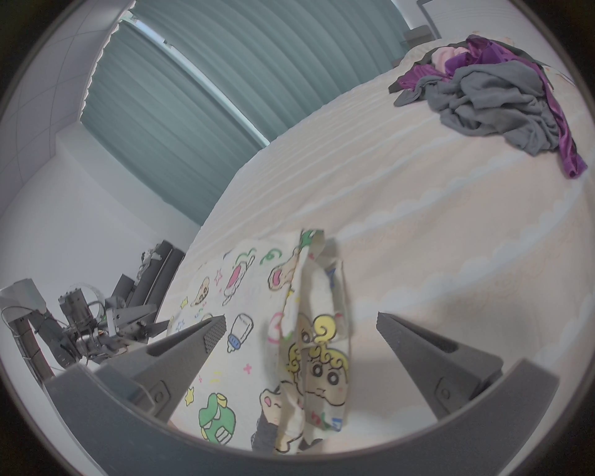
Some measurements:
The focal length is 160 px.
Is point x=396, y=149 in front of point x=216, y=112, as seen from the camera? Return a boolean. Answer: true
From the camera, how far is point x=198, y=158? No need to be exact. Answer: 58 inches
What's the distance to point x=198, y=124 from the camera position? No need to be exact. Answer: 47 inches
Tell me how far into the scene point x=190, y=120 sits, measured from the camera. No need to be exact. Answer: 46 inches
